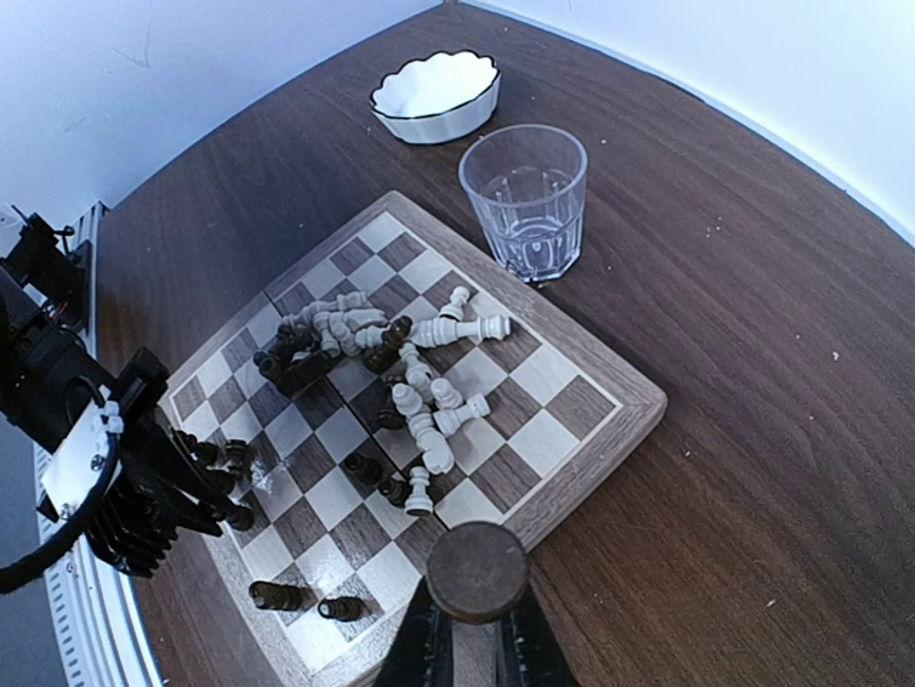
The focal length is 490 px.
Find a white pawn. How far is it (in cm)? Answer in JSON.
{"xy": [449, 421], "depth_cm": 27.4}
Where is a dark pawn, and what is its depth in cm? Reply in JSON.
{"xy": [345, 608], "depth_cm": 23.4}
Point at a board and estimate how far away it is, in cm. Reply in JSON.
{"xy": [574, 408], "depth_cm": 27.6}
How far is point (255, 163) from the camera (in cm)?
54.7
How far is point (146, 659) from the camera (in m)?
0.263
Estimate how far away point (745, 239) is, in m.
0.335
